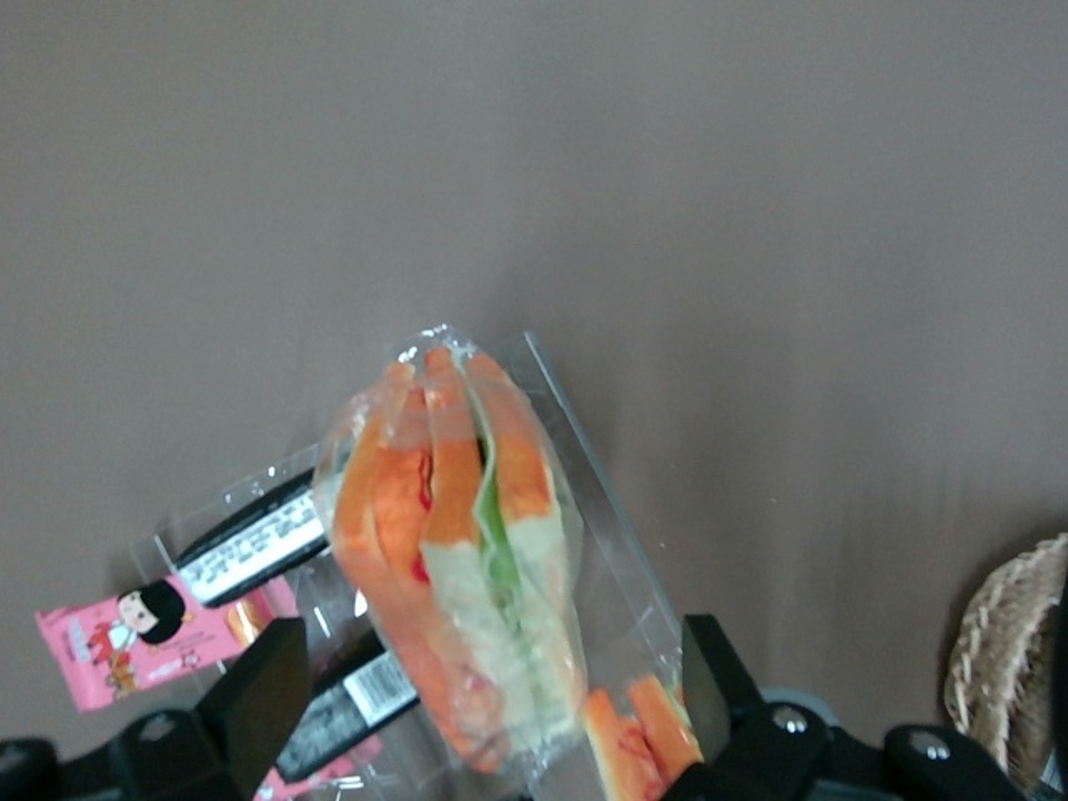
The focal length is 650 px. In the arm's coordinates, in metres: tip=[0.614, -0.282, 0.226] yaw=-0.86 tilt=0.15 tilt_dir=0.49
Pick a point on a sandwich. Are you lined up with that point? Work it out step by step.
Sandwich: pixel (458, 566)
Going straight down, the gripper lands at: (501, 614)
Offset right in the picture ~ -0.009 m
Offset up in the picture ~ 0.016 m
Picture right, in the arm's axes = (cos(yaw), sin(yaw)) = (cos(-0.86), sin(-0.86)) = (0.652, -0.758)
Picture up, in the arm's axes = (-sin(yaw), cos(yaw)) = (0.758, 0.652)
Move = offset right * picture right + offset up * picture up = -0.009 * (0.652, -0.758) + 0.016 * (0.758, 0.652) = (0.006, 0.017) m
New position = tip + move = (0.614, -0.282) + (0.006, 0.017) = (0.620, -0.265) m
Length of the move = sqrt(0.006**2 + 0.017**2) = 0.018 m
Lined up (within 0.02 m)? 0.018 < 0.02, so yes
